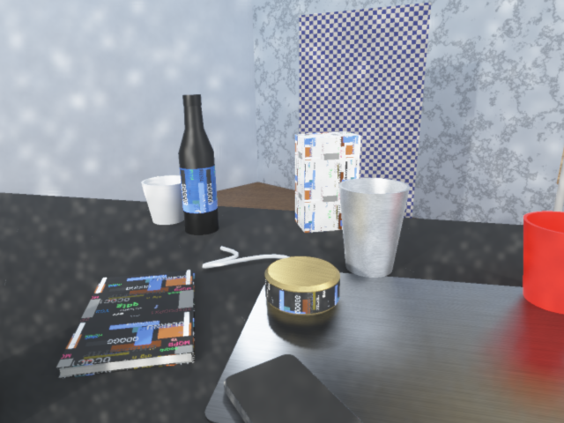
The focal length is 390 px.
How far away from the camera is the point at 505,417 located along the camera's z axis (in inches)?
11.66

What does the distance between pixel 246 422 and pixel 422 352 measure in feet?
0.57

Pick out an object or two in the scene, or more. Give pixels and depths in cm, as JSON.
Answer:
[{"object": "cup", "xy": [372, 224], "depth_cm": 47.6}, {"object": "book", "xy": [134, 325], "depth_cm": 38.3}, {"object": "bottle", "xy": [197, 172], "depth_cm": 62.8}]

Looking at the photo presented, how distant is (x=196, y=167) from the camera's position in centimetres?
62.6

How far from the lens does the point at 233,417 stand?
289mm

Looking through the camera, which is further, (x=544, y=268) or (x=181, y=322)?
(x=544, y=268)

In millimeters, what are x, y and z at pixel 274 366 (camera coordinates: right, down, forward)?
(-7, 131, 331)

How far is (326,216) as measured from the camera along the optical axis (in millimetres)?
666

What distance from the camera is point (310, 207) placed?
65.6cm

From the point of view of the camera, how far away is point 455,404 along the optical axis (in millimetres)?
307

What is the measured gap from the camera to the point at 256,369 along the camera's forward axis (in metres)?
0.33

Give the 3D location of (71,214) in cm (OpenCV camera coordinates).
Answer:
(-44.1, 0.6, 78.3)

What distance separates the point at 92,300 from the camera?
428 mm

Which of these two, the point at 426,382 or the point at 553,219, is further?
the point at 553,219

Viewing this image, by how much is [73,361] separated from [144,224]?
0.41 meters

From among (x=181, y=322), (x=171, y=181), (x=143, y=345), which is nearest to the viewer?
(x=143, y=345)

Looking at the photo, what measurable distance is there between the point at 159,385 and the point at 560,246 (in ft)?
1.31

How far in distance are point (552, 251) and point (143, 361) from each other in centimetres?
40.9
